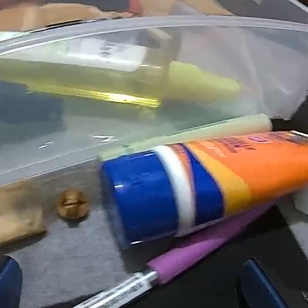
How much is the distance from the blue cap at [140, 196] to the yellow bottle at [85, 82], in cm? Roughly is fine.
5 centimetres

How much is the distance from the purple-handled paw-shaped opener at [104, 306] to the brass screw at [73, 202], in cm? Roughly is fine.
5 centimetres

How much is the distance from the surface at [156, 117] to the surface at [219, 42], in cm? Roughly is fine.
5 centimetres

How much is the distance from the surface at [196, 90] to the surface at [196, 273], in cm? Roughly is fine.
9 centimetres

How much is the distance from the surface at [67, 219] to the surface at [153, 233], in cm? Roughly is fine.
4 centimetres

